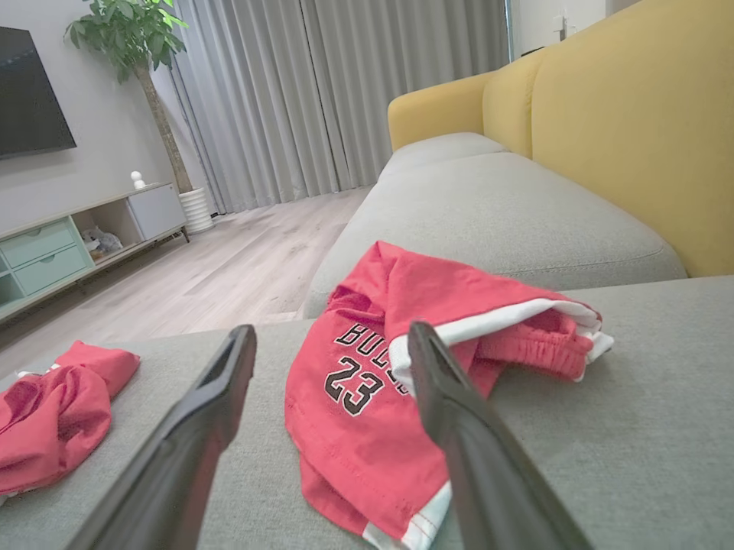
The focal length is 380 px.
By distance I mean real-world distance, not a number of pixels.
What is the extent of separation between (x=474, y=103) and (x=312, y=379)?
2622 mm

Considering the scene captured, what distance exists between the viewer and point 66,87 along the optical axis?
7.970 ft

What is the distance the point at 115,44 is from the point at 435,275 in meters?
3.44

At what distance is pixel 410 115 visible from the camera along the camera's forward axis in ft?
8.77

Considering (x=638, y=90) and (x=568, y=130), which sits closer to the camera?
(x=638, y=90)

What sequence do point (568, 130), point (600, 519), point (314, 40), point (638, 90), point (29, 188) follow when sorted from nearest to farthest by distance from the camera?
1. point (600, 519)
2. point (638, 90)
3. point (568, 130)
4. point (29, 188)
5. point (314, 40)

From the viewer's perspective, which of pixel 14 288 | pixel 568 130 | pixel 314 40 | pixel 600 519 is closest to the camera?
pixel 600 519

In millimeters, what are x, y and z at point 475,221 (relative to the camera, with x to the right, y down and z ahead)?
(187, -92, 687)

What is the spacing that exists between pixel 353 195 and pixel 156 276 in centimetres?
174.3

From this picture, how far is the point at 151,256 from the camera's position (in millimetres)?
2769

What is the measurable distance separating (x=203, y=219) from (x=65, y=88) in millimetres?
1302

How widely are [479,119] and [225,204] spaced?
102.86 inches

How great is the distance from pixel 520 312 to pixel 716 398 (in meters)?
0.13

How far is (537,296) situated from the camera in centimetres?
24.6

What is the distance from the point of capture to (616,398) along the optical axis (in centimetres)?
23.9

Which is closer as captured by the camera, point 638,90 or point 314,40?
point 638,90

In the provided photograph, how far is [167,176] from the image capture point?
3300mm

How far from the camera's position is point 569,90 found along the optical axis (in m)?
1.03

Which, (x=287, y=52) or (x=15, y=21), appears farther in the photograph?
(x=287, y=52)

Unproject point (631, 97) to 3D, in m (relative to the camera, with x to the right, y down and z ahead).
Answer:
(0.456, -0.307, 0.711)

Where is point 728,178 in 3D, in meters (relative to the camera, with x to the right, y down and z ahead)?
(0.436, -0.116, 0.491)

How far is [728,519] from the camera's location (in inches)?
6.47

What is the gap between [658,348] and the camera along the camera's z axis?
11.04 inches
